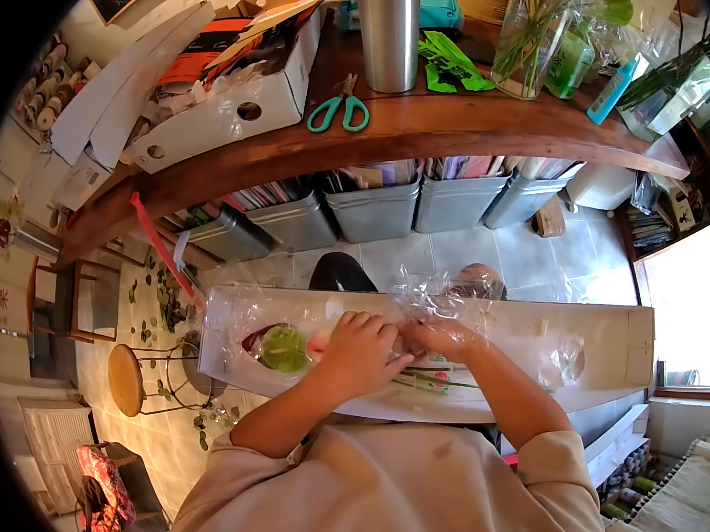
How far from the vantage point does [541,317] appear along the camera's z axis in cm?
44.5

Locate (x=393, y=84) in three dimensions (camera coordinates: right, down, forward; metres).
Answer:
(0.062, -0.355, 0.441)

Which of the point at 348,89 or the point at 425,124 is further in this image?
the point at 348,89

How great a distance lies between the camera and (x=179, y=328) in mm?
1381

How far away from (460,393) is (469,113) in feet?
1.714

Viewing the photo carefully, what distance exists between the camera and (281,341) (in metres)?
0.481

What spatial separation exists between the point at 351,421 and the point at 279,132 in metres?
0.517

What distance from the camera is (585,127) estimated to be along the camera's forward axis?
1.274 feet

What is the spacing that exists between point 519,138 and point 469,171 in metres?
0.302

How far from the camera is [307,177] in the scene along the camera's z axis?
0.714 meters

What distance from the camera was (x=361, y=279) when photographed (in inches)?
28.88

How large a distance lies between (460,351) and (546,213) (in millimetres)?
1054

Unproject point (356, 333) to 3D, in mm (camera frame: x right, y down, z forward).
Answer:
(2, 92, 369)

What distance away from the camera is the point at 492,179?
75.0 cm

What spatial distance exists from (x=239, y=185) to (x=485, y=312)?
0.490 meters

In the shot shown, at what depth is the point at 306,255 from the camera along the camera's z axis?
1.284 meters

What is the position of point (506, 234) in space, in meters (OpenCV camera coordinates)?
(0.686, -0.153, 1.109)

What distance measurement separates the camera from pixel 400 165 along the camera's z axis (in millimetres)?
710

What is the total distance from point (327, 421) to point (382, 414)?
104 millimetres
